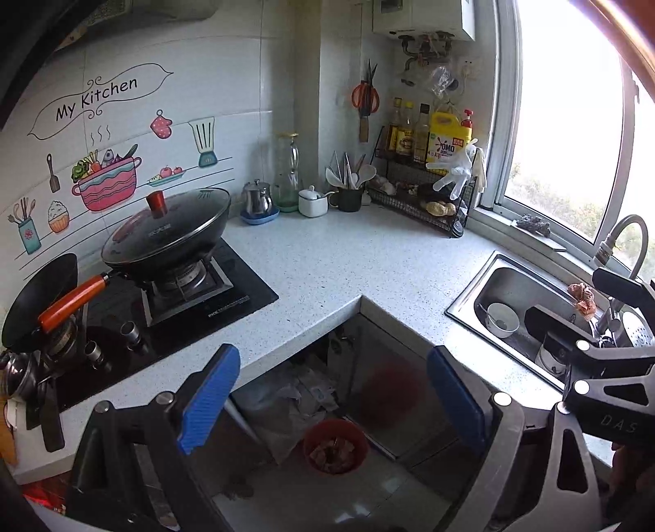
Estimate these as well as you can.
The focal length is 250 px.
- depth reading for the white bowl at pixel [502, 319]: 0.649 metres
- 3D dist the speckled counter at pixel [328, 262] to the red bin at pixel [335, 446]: 0.716 metres
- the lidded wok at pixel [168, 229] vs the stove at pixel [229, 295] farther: the stove
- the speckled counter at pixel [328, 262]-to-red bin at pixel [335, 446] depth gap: 0.206 metres
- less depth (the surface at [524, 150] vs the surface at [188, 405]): the surface at [188, 405]
